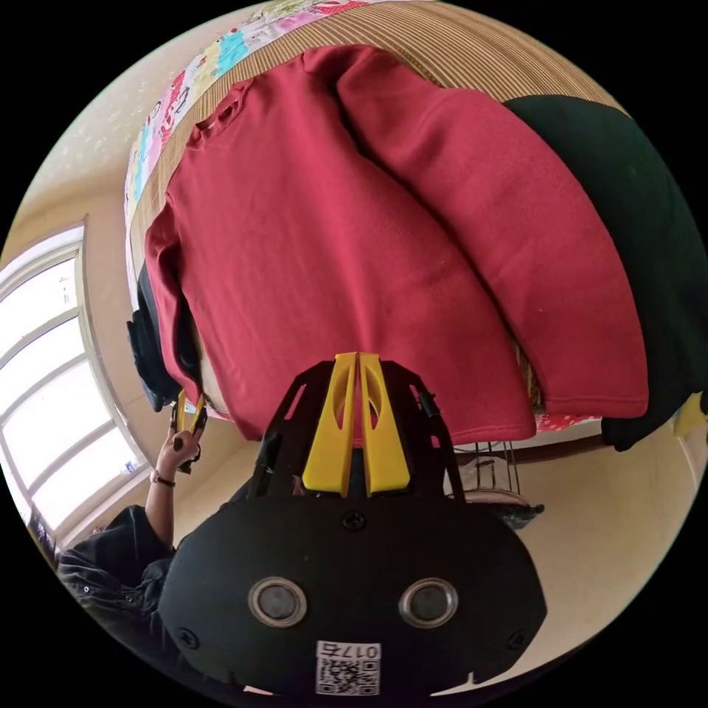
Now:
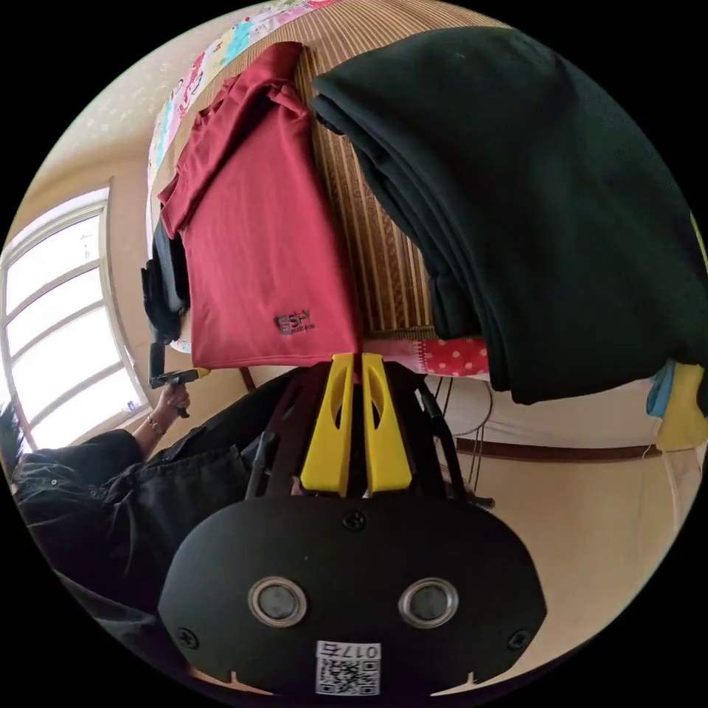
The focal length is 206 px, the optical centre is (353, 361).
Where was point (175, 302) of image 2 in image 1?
[176, 364]
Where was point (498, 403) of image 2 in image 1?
hidden
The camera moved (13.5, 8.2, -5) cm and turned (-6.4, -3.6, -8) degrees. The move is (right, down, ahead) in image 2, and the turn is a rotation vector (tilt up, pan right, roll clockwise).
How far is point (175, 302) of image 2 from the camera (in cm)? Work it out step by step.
Same point in image 1: (176, 364)
Lens distortion: too large to triangulate
Depth ≈ 47.3 cm
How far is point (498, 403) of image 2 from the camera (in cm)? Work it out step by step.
Same point in image 1: hidden, so can't triangulate
Depth ≈ 85.0 cm
